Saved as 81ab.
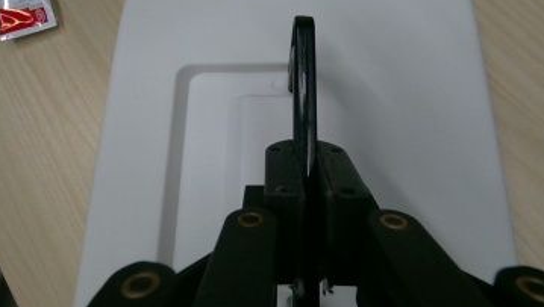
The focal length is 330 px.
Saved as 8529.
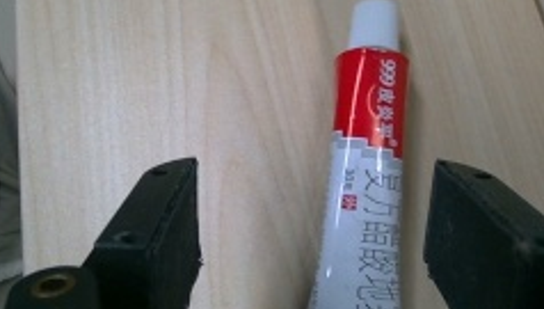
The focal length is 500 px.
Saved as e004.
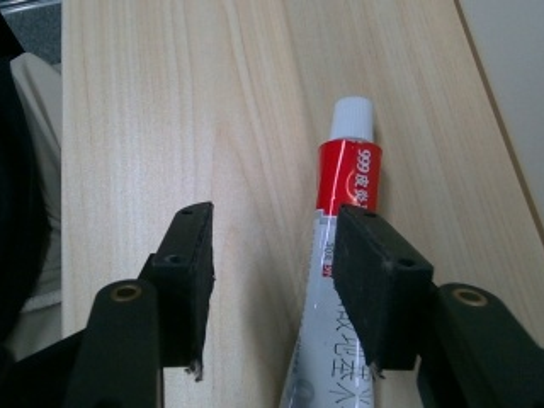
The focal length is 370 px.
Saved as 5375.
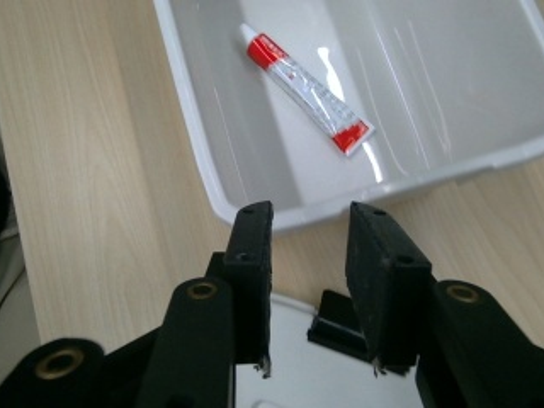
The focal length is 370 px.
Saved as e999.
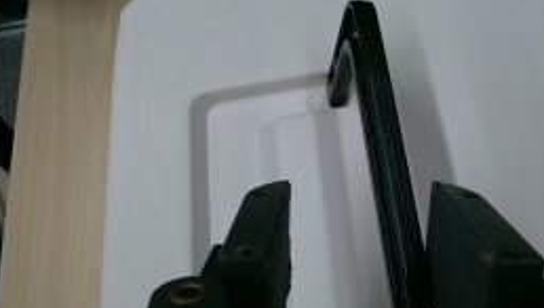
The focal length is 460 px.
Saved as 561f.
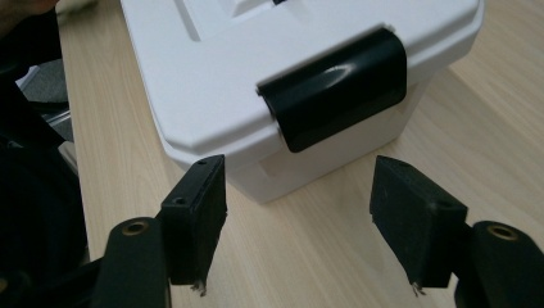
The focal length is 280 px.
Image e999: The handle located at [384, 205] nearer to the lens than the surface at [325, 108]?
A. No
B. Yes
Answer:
B
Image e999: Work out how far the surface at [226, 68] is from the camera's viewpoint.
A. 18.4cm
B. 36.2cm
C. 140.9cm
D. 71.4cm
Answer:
A
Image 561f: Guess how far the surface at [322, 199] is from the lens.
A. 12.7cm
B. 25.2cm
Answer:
B
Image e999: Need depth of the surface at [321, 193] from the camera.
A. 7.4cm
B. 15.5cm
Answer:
B
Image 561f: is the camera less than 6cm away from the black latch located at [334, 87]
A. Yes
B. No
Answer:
B
